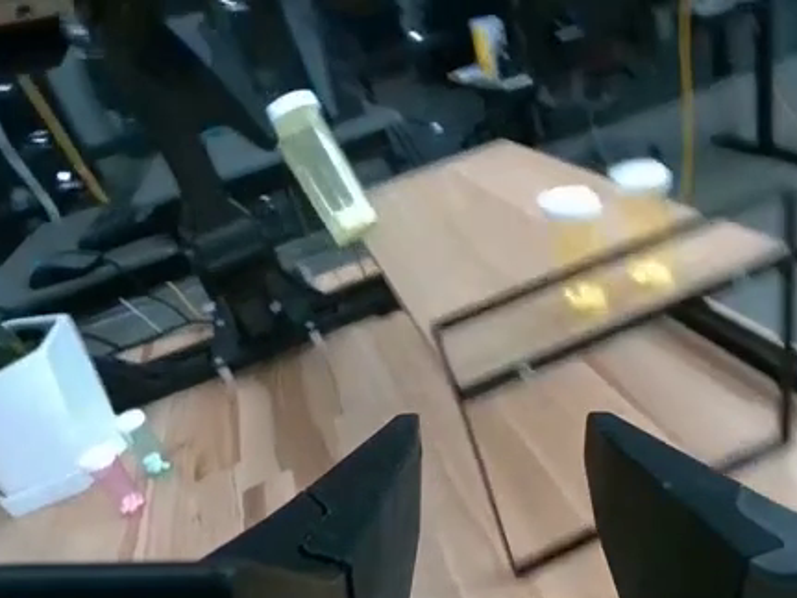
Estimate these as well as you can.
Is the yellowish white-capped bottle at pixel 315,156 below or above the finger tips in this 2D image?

In the 2D image, the yellowish white-capped bottle at pixel 315,156 is above the finger tips.

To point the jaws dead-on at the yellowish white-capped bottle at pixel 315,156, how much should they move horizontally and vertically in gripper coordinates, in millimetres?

It's 67mm left and 37mm up.

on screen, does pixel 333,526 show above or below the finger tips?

In the picture, pixel 333,526 is below the finger tips.

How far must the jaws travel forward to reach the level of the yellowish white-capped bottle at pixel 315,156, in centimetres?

Something like 15.3cm.

